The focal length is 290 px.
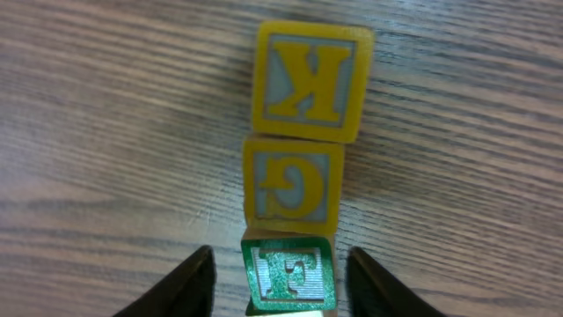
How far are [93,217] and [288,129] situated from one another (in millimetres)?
118

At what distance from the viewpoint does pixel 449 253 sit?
0.12m

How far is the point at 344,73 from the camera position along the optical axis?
0.243ft

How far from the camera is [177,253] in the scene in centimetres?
13.9

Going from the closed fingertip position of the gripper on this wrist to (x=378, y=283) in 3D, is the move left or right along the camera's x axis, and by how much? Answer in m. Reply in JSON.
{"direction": "right", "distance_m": 0.024}

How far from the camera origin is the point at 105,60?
114 mm

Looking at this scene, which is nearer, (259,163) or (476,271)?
(259,163)

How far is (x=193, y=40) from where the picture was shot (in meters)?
0.11

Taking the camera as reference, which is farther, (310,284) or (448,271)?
(448,271)

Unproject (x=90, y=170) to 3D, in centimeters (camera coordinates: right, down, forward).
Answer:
(-8.8, 0.6, 13.2)

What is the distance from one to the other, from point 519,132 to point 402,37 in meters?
0.05

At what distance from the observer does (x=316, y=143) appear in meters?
0.08

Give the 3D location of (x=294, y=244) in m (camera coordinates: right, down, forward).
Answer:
(0.005, 0.027, 0.090)

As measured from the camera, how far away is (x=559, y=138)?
9.8cm

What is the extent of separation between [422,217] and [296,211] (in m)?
0.06

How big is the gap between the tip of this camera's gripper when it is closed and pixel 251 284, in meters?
0.01

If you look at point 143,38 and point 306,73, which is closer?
point 306,73

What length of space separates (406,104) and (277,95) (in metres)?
0.05

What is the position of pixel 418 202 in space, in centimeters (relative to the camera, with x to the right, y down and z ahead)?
(5.5, 1.8, 11.2)

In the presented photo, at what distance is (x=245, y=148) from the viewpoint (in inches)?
3.32

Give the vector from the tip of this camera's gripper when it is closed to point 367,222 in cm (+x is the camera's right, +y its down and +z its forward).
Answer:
(3.7, -0.8, 2.4)

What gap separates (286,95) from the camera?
3.08 inches

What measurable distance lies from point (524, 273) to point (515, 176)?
0.04m

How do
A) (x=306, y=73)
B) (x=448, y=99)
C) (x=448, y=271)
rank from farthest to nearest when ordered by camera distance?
(x=448, y=271) > (x=448, y=99) > (x=306, y=73)

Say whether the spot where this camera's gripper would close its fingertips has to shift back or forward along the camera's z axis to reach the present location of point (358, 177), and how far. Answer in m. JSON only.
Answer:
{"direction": "forward", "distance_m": 0.018}

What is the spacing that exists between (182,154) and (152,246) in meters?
0.05

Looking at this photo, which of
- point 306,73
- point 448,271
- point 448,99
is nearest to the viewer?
point 306,73
